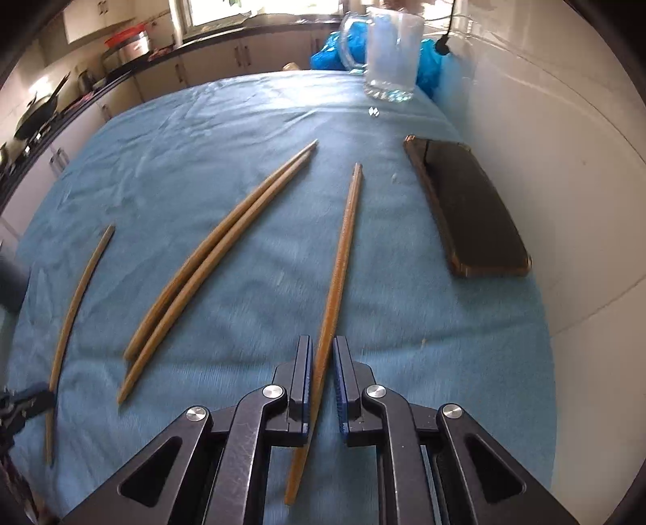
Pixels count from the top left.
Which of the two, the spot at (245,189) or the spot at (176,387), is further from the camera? spot at (245,189)
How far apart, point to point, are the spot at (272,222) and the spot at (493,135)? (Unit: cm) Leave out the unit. 40.4
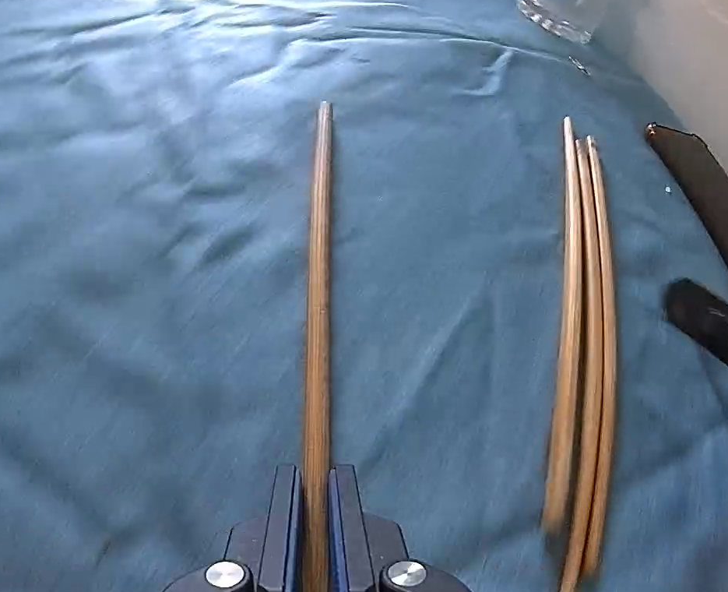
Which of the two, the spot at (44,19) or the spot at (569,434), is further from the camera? spot at (44,19)
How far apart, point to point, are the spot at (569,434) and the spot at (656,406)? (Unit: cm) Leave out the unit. 6.0
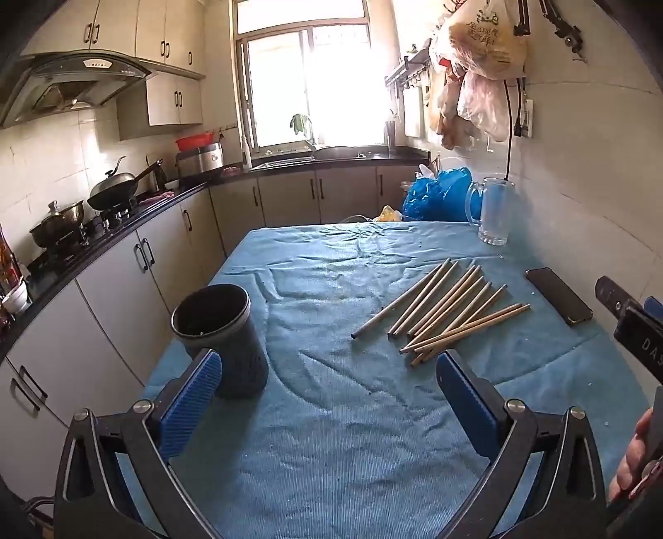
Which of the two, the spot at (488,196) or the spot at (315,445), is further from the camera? spot at (488,196)
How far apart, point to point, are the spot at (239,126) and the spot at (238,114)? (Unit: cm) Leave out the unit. 11.1
